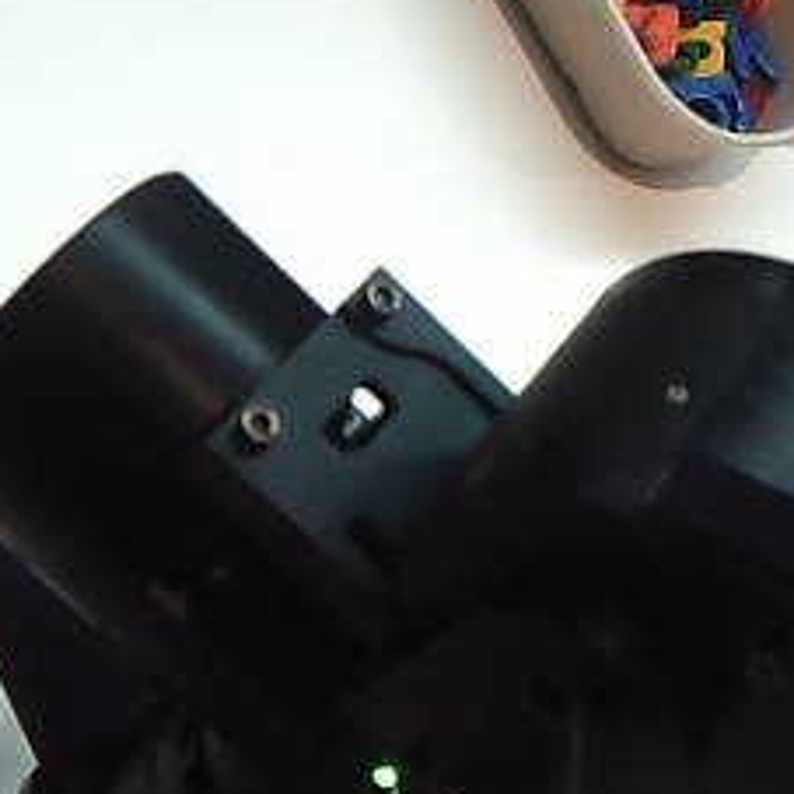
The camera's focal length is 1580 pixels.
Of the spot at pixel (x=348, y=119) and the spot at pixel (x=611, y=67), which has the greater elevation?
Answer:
spot at pixel (x=611, y=67)
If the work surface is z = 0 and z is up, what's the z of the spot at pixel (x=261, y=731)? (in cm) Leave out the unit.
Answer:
19.2
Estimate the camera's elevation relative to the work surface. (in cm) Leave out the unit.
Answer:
40.6
